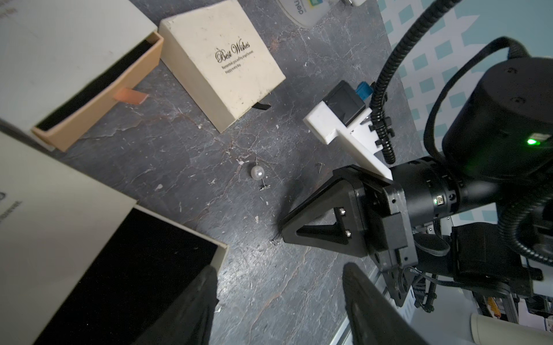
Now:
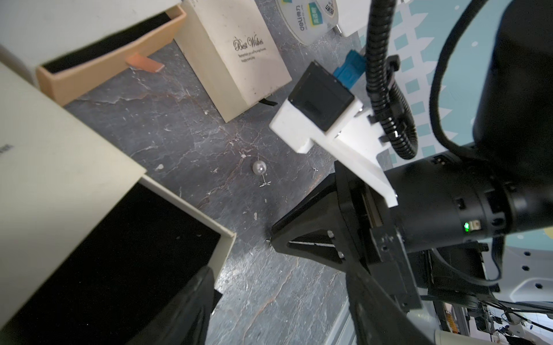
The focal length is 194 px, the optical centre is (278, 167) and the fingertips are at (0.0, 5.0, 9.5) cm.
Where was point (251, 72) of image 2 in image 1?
[238, 81]
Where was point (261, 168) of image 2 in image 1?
[259, 172]
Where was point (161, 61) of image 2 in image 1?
[151, 85]
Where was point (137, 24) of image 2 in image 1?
[117, 63]
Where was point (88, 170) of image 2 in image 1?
[85, 210]
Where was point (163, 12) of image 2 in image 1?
[141, 42]
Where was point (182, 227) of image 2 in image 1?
[180, 243]
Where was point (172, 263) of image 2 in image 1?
[172, 275]
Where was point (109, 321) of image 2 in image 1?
[120, 327]
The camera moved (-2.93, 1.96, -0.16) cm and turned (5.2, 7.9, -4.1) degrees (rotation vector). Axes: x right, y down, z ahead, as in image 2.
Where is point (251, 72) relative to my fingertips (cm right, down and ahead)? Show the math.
In image 1: (238, 81)
Lens distortion: small
Without the rotation = (238, 81) rotated by (-5.2, -7.9, 4.1) degrees = (217, 95)
Disparity in x = 217 - 251 = -34 px
Pixels from centre = 217 - 278 = -61 px
Depth = (focal length * move right - pixels from centre * move ahead) / disparity = (194 * (-2.93) - (-61) * (-0.16)) / (-34) = (-568.42 - 9.76) / (-34) = -578.18 / (-34) = 17.0 cm
Right of the camera ≈ -2.4 cm
Down from the camera ≈ -7.9 cm
Offset = (right, down, depth) - fingertips = (-2.4, -7.9, 17.0) - (0.0, 5.0, 9.5) = (-2.4, -12.9, 7.5) cm
If I closed now, would that point be between the fingertips? no
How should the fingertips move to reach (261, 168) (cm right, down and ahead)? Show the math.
In image 1: (259, 172)
Lens distortion: small
Without the rotation = (259, 172) rotated by (-5.2, -7.9, 4.1) degrees = (230, 188)
Disparity in x = 230 - 261 = -31 px
Pixels from centre = 230 - 278 = -48 px
Depth = (focal length * move right - pixels from centre * move ahead) / disparity = (194 * (-2.93) - (-48) * (-0.16)) / (-31) = (-568.42 - 7.68) / (-31) = -576.1 / (-31) = 18.6 cm
Right of the camera = (x - centre x) * depth / focal length = (261 - 278) * 18.6 / 194 = -1.6 cm
Down from the camera = (y - centre y) * depth / focal length = (168 - 167) * 18.6 / 194 = 0.1 cm
Offset = (right, down, depth) - fingertips = (-1.6, 0.1, 18.6) - (0.0, 5.0, 9.5) = (-1.6, -4.9, 9.1) cm
If I closed now, would that point be between the fingertips? no
